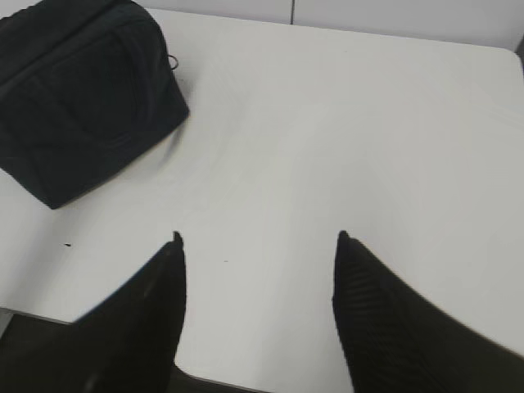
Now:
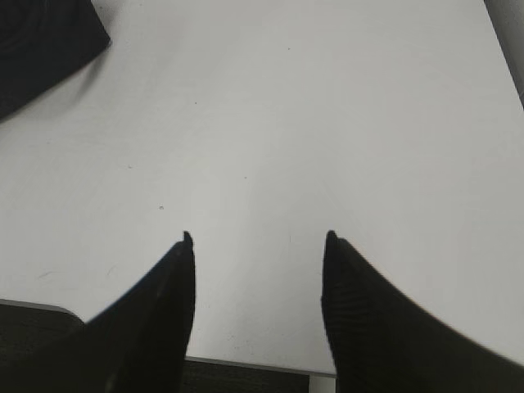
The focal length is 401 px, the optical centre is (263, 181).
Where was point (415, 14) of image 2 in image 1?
[454, 86]
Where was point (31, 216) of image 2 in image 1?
[129, 263]
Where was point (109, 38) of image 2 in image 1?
[188, 110]
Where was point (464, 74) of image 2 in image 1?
[496, 149]
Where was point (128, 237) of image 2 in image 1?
[200, 285]
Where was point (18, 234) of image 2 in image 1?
[119, 277]
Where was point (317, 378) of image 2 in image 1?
out of view
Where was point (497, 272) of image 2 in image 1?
[508, 339]
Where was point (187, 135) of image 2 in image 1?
[249, 198]
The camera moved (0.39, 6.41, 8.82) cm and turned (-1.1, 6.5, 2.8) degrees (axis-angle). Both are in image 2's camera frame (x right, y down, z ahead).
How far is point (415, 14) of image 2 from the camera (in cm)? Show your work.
Match in image 1: (454, 86)
Lens distortion: small
With the camera's turn undone = (454, 86) rotated by (1.1, -6.5, -2.8) degrees = (397, 75)
Parallax in y = 75 - 14 = 61 px
Pixels from centre = 75 - 181 = -106 px
Depth = (focal length * move down - pixels from centre * move ahead) / parallax = (401 * 6.41 - (-106) * 8.82) / 61 = (2570.41 - (-934.92)) / 61 = 3505.33 / 61 = 57.5 cm
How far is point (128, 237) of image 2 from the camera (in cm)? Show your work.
Match in image 1: (200, 285)
Lens distortion: small
With the camera's turn undone = (200, 285) rotated by (1.1, -6.5, -2.8) degrees = (158, 283)
Parallax in y = 283 - 237 = 46 px
Pixels from centre = 283 - 181 = 102 px
Depth = (focal length * move down - pixels from centre * move ahead) / parallax = (401 * 6.41 - 102 * 8.82) / 46 = (2570.41 - 899.64) / 46 = 1670.77 / 46 = 36.3 cm
